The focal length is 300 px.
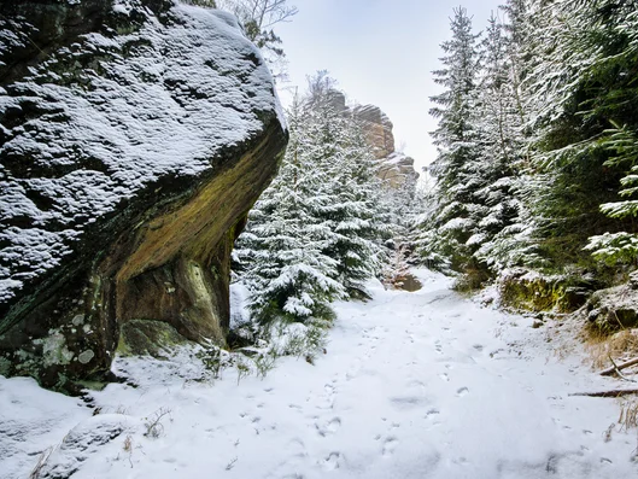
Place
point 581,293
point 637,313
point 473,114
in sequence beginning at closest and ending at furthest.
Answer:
point 637,313 < point 581,293 < point 473,114

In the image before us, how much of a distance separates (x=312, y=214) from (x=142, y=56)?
24.2ft

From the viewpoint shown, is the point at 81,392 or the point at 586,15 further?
the point at 586,15

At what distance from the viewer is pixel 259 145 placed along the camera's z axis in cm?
472

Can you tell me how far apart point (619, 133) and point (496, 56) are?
41.6ft

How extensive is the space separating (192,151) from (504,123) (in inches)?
425

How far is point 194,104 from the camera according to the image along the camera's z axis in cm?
443

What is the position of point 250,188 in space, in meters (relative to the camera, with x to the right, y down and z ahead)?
(-1.30, -0.95, 5.68)

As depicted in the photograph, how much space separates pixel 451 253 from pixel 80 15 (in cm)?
1144

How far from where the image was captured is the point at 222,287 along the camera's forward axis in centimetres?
703

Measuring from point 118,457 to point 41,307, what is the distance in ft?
5.92

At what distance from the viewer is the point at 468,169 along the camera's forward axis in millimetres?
10997

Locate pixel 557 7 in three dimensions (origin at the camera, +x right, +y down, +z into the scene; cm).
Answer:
(478, -464, 605)

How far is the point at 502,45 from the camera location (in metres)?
14.0

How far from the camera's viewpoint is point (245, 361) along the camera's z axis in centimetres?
554

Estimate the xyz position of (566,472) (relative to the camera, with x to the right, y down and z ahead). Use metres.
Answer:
(2.37, 2.23, 2.90)

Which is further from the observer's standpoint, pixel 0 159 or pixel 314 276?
pixel 314 276

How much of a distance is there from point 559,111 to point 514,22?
1260 cm

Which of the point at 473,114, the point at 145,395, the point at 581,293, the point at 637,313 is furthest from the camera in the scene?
the point at 473,114

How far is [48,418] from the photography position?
289 centimetres

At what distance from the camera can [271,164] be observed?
553 centimetres

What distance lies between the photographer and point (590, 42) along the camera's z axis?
4.98 metres

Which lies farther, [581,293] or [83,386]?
[581,293]
